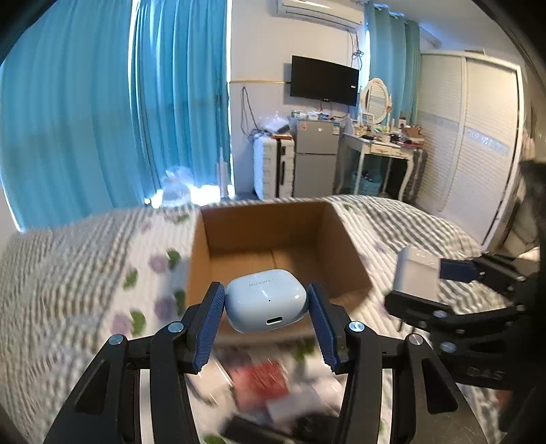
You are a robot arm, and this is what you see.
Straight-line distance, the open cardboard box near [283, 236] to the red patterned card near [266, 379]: 25.0 cm.
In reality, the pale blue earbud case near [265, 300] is 4.6 cm wide.
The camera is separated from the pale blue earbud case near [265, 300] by 10.6 cm.
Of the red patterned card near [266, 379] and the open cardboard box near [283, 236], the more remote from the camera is the open cardboard box.
